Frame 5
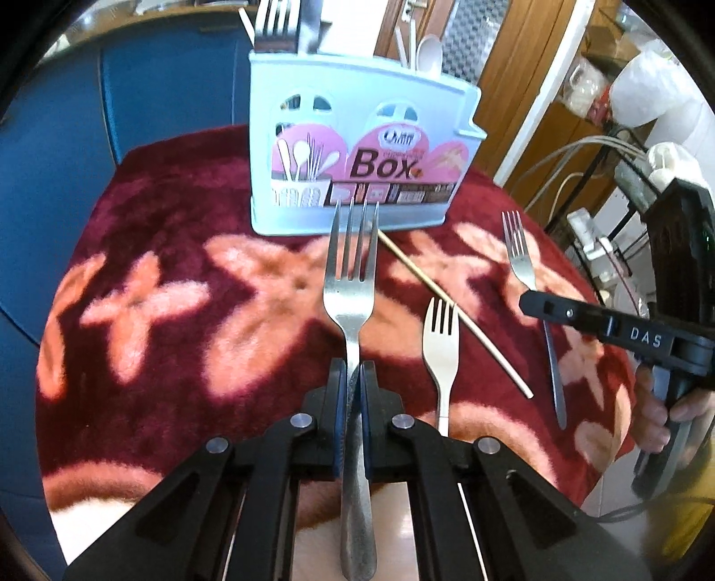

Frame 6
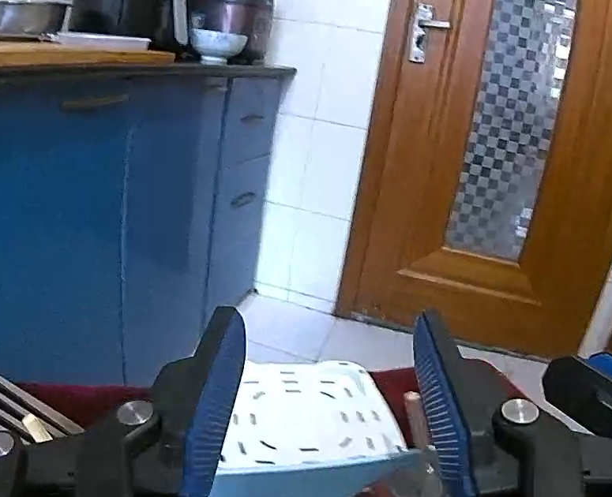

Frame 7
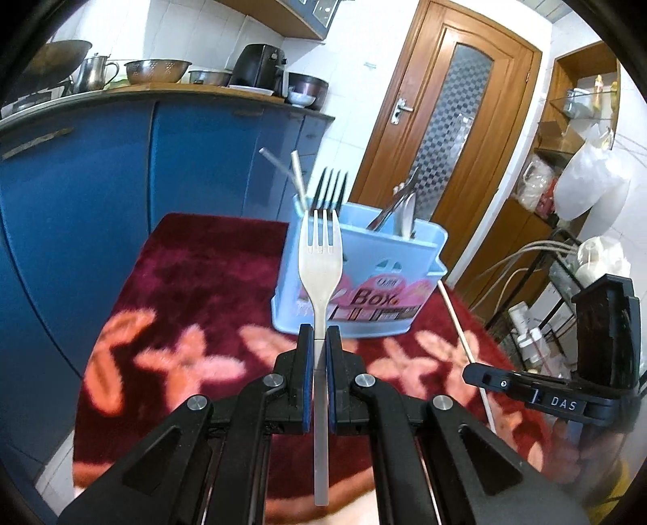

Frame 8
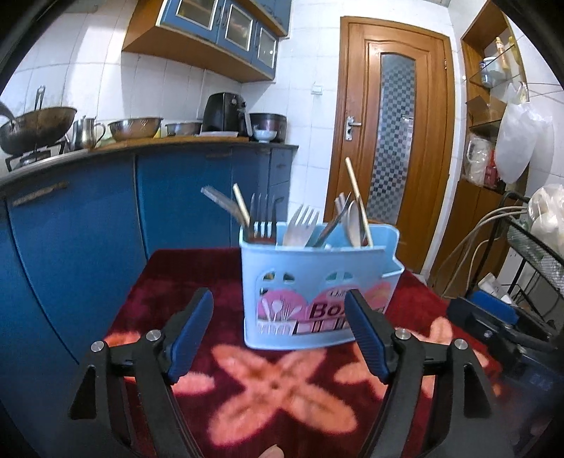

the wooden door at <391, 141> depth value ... 126.7 cm
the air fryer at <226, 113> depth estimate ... 102.0 cm
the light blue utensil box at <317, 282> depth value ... 20.6 cm
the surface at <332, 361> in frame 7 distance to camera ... 9.3 cm
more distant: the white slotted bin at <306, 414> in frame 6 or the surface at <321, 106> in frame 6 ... The surface at <321, 106> in frame 6
